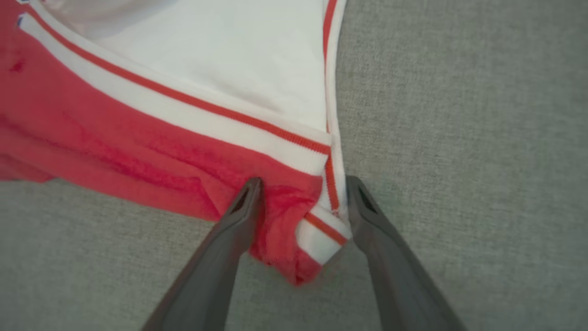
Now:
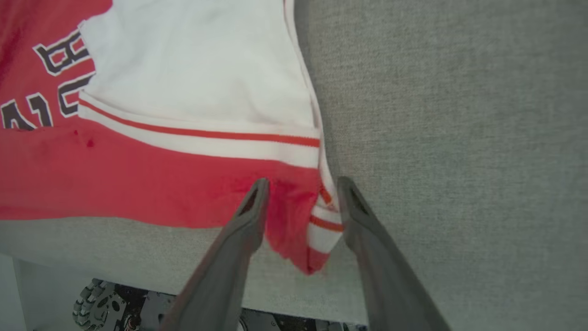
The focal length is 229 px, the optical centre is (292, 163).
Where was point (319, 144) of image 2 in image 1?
moved
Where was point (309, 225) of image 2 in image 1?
moved
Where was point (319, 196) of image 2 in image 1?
moved
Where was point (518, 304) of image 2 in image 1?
out of view
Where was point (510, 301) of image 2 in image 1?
out of view
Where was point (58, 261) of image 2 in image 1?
out of view
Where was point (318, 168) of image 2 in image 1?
moved
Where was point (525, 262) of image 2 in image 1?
out of view
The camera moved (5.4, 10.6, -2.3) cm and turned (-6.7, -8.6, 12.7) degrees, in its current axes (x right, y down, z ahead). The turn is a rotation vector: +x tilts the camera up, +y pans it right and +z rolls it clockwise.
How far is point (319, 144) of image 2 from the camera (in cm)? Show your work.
Same point in image 1: it moved, so can't triangulate
Estimated depth ≈ 10.9 cm
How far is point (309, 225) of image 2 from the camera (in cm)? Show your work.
Same point in image 1: it moved, so can't triangulate
Estimated depth ≈ 11.8 cm
